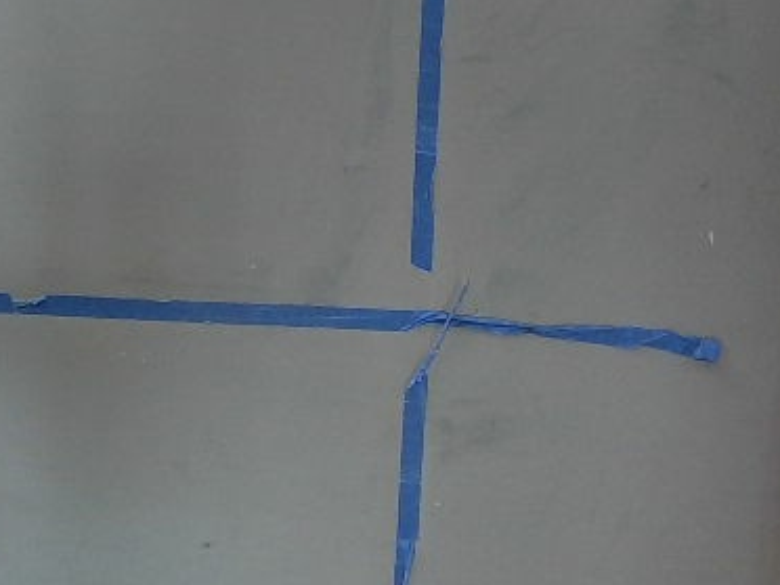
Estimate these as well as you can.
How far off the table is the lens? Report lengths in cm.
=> Approx. 44.4 cm
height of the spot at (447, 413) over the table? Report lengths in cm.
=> Approx. 0.0 cm
